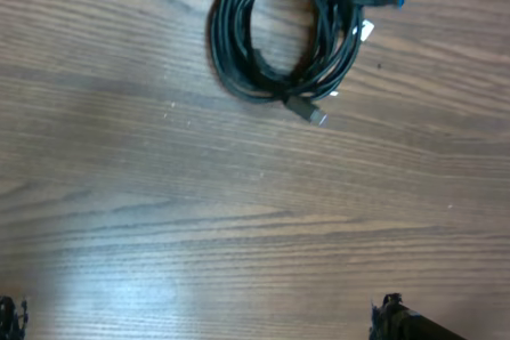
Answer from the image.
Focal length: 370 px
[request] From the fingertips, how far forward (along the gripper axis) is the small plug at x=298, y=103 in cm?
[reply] 17.8 cm
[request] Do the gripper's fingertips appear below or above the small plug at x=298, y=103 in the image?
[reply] below
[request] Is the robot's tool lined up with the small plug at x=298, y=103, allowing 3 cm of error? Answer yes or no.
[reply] no
